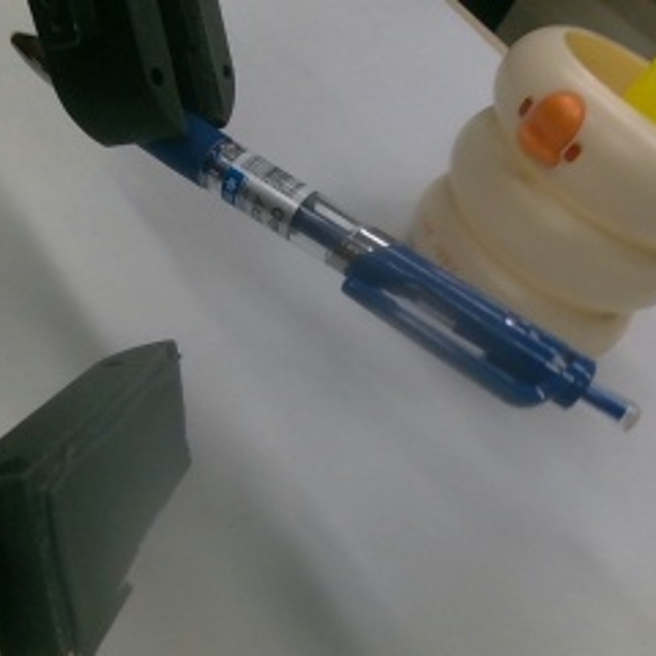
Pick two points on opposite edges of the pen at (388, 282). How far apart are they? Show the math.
Actual size ≈ 1.4 cm
Edge pixels: (372, 309), (409, 249)
Size in the image = √((409 − 372)² + (309 − 249)²) = 70 px
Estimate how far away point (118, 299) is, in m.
0.175
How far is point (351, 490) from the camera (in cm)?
16.7
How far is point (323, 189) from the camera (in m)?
0.256
